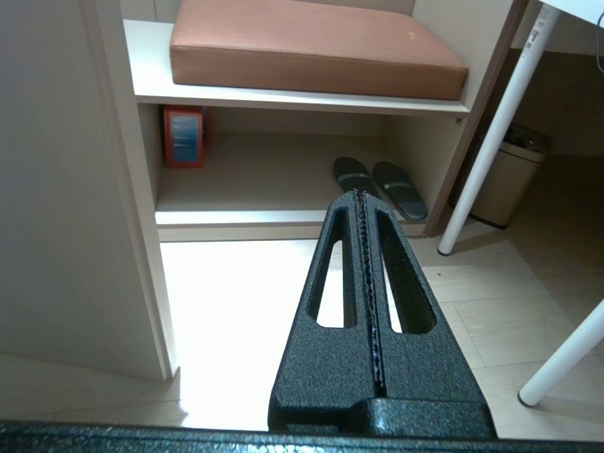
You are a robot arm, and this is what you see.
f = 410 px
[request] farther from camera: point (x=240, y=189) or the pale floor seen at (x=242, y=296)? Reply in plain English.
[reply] Point (x=240, y=189) is the farther one.
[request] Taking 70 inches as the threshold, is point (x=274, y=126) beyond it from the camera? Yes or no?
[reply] No
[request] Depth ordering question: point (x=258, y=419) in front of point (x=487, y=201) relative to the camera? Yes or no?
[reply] Yes
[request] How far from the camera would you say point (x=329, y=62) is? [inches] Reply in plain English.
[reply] It's 36.1 inches away.
